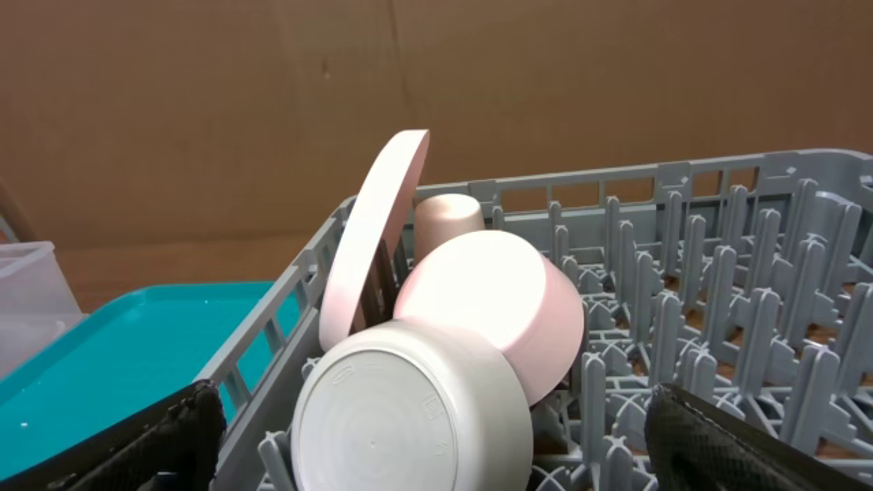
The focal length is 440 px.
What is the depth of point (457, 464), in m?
0.174
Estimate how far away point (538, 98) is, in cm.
54.2
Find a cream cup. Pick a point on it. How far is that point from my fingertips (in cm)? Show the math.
Where the fingertips would meet: pixel (431, 406), depth ~ 9.5 cm
Cream cup: pixel (449, 225), depth ~ 35.5 cm
Forward = object depth - fingertip depth = 35.5 - 9.5 = 26.0 cm
Right of the fingertips ~ 1.4 cm
Down from the fingertips ~ -4.9 cm
Total distance = sqrt(forward**2 + right**2 + down**2) = sqrt(26.0**2 + 1.4**2 + (-4.9)**2) = 26.5 cm
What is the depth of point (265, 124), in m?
0.622
